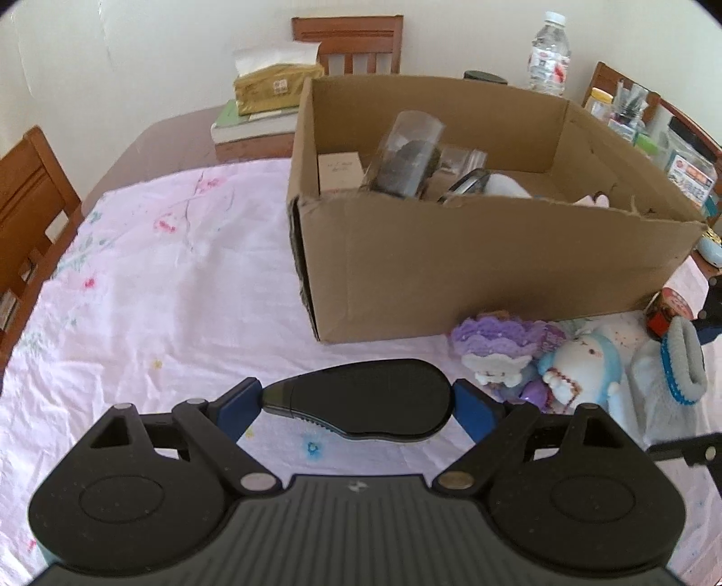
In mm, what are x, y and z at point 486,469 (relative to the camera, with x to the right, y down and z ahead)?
(28, 36, 63)

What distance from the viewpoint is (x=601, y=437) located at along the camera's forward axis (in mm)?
71

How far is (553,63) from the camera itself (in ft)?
1.089

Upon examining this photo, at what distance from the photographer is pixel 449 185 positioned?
0.263 m

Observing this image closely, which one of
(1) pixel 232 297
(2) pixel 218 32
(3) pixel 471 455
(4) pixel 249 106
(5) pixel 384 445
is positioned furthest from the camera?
(2) pixel 218 32

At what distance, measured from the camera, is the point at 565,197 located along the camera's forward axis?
0.319m

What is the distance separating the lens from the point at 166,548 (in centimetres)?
3.7

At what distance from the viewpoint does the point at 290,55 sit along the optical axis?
392mm

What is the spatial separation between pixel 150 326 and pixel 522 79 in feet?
5.005

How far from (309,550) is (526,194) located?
10.91 inches

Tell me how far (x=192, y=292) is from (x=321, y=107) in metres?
0.203

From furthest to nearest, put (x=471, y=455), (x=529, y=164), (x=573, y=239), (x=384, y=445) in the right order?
(x=529, y=164) → (x=384, y=445) → (x=573, y=239) → (x=471, y=455)

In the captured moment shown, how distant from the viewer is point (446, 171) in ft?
0.863

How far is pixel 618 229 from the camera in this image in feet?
0.443

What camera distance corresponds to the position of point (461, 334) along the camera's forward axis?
178 millimetres

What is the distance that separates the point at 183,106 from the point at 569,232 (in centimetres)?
141.2

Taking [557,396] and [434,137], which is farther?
[434,137]

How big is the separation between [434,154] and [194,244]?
210 mm

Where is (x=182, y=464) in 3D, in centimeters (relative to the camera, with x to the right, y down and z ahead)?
(-3.8, 3.6, 6.0)

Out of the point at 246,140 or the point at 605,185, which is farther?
the point at 246,140

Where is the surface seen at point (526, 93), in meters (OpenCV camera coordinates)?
(0.177, -0.218, 0.267)

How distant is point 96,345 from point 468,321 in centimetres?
26.0

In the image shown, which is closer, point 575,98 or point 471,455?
point 471,455
